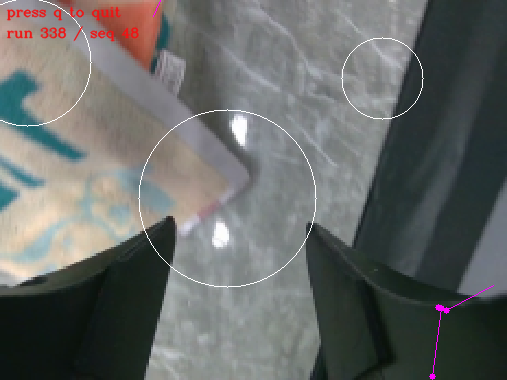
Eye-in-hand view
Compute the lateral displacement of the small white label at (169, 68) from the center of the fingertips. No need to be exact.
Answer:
Around 4 cm to the left.
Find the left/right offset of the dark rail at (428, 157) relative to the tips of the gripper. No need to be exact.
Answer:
About 13 cm to the right, I think.
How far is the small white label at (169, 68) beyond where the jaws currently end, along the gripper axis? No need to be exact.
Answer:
Around 7 cm forward.
